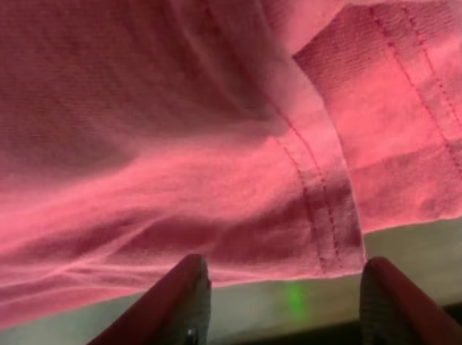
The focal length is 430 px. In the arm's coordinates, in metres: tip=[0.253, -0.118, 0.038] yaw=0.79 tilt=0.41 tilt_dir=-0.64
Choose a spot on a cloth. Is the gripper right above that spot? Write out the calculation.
Cloth: pixel (178, 77)
Spot straight below the gripper: (277, 157)
Gap right in the picture ~ -0.021 m
Gap up in the picture ~ 0.030 m
Picture right, in the arm's axes = (cos(yaw), sin(yaw)) = (cos(0.79), sin(0.79)) = (0.704, 0.710)
Picture up, in the arm's axes = (-sin(yaw), cos(yaw)) = (-0.710, 0.704)
Move = gap right * picture right + gap up * picture up = -0.021 * (0.704, 0.710) + 0.030 * (-0.710, 0.704) = (-0.036, 0.006) m
Goal = tip + move = (0.253, -0.118) + (-0.036, 0.006) = (0.217, -0.112) m
Length of the move = sqrt((-0.036)**2 + 0.006**2) = 0.036 m
Lined up (within 0.02 m)? 0.036 >= 0.02, so no
